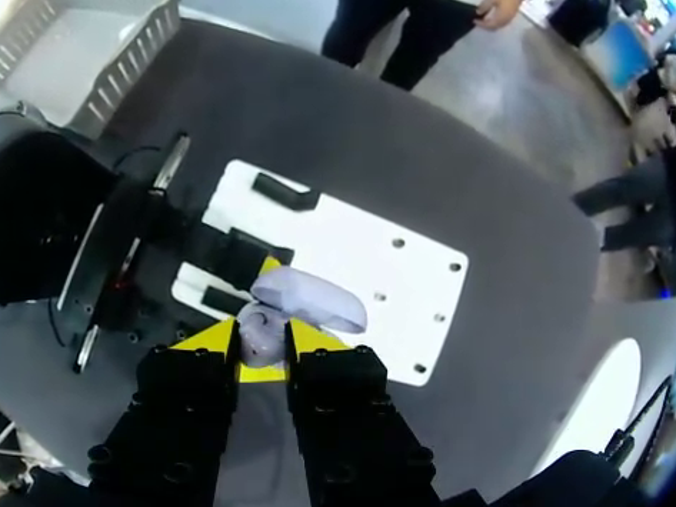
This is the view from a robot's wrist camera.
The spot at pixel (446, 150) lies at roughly 36.0 cm from the camera.
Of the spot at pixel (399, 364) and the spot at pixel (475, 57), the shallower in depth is the spot at pixel (399, 364).
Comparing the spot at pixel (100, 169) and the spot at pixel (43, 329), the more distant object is the spot at pixel (43, 329).
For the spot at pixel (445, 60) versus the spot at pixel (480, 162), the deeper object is the spot at pixel (445, 60).
